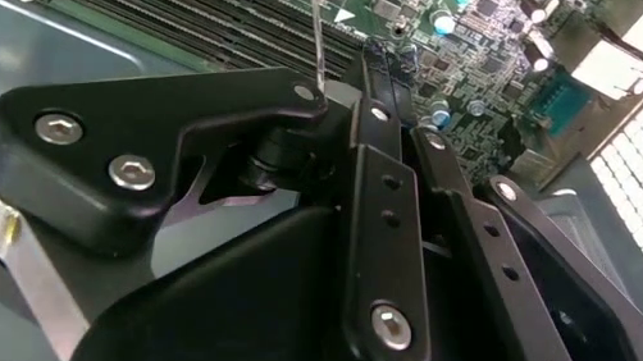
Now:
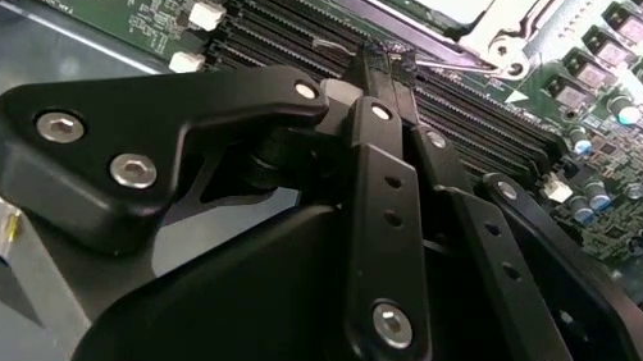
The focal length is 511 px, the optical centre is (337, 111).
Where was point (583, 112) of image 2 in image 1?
[409, 27]
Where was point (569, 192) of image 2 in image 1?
hidden
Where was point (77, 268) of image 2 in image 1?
on the gripper
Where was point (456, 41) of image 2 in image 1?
out of view
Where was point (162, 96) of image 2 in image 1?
on the gripper
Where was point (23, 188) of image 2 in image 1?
on the gripper
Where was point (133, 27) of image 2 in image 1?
out of view
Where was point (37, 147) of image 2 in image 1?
on the gripper
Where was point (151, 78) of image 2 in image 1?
on the gripper
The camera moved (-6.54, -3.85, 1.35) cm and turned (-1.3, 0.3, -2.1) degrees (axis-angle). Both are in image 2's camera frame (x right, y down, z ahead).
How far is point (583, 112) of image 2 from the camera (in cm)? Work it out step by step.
Match in image 1: (409, 27)
Lens distortion: small
Corrected for the turn = (409, 27) rotated by (1.3, -0.3, 2.1) degrees = (410, 18)
Disparity in x = 410 − 583 = -173 px
Pixels from centre = 410 − 337 = 73 px
Depth = (focal length × move right − pixels from centre × move ahead) ÷ disparity = (511 × (-6.54) − 73 × 1.35) ÷ (-173) = (-3341.94 − 98.55) ÷ (-173) = -3440.49 ÷ (-173) = 19.9 cm
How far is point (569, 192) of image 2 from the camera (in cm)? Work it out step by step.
Match in image 1: hidden, so can't triangulate
Estimated depth ≈ 19.5 cm
